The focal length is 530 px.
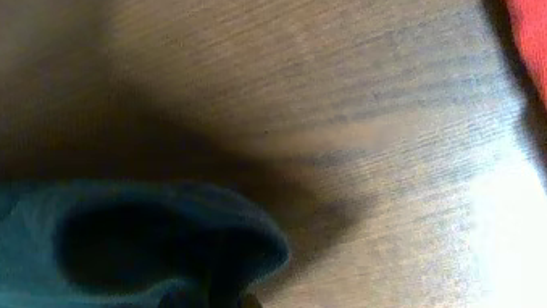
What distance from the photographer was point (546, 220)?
0.583 ft

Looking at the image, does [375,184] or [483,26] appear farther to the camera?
[375,184]

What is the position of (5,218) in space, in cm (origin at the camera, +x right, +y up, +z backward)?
(-10.5, -2.5, -19.4)

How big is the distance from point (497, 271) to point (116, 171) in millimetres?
135

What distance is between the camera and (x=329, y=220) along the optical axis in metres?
0.185

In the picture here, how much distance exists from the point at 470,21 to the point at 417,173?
49mm

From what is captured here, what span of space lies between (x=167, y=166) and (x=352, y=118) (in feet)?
0.217

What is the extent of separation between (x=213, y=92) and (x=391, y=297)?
0.096 m

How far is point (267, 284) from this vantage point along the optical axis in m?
0.198

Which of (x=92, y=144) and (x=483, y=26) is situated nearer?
(x=483, y=26)

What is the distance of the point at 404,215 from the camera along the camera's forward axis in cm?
18.2

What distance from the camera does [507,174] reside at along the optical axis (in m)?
0.173

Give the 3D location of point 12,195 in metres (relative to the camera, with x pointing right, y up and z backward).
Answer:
(-0.102, -0.016, -0.193)

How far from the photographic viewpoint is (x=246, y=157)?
180 mm

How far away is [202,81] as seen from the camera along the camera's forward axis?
0.172 metres

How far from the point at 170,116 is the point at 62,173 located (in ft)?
0.164

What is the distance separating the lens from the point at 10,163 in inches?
7.51

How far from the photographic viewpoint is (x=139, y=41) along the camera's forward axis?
6.64 inches

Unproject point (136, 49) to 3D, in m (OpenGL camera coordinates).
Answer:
(-0.046, 0.035, -0.170)

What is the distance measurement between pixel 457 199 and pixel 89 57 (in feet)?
0.428
